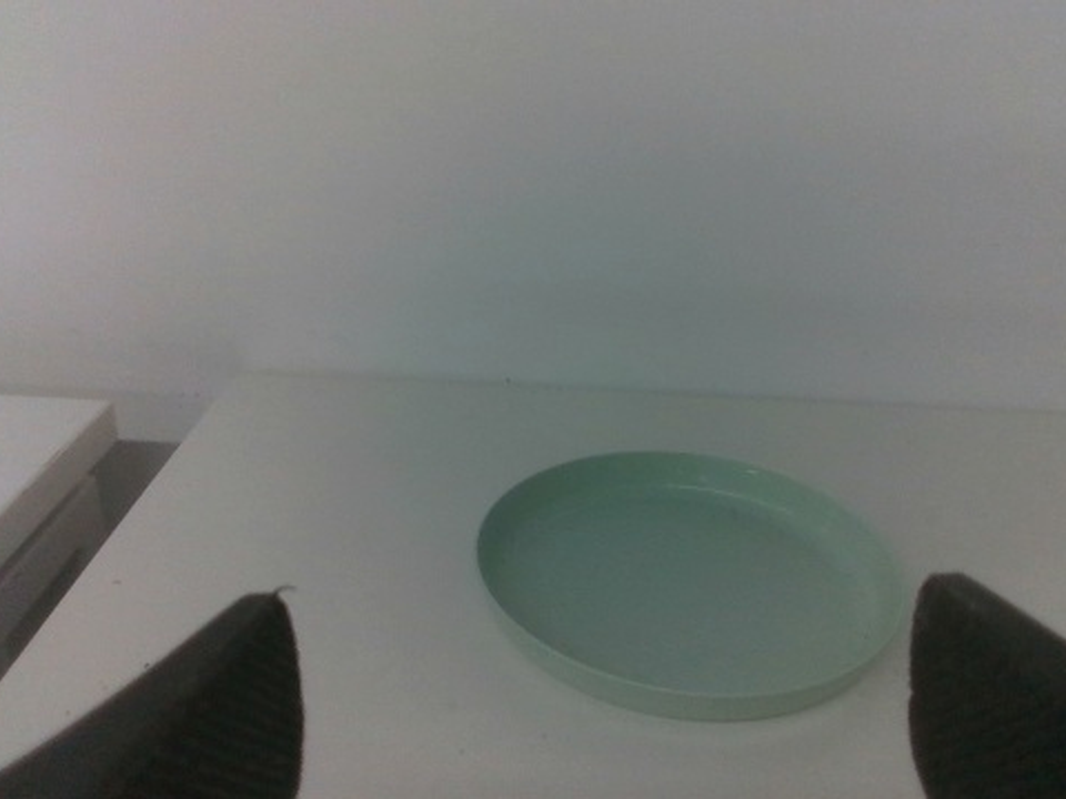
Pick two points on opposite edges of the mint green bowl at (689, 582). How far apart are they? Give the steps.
Physical size ≈ 18.9 cm
Opposite edges: (487, 587), (904, 587)
Apparent size = 904 - 487 = 417 px
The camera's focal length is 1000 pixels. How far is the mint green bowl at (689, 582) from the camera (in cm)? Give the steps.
Distance = focal length × physical size / apparent size = 1000 × 18.9 / 417 = 45.3 cm
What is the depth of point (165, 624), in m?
0.422
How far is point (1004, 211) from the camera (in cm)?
60.9
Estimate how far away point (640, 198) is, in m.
0.605
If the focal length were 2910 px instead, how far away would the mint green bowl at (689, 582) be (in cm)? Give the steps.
Distance = focal length × physical size / apparent size = 2910 × 18.9 / 417 = 131.9 cm
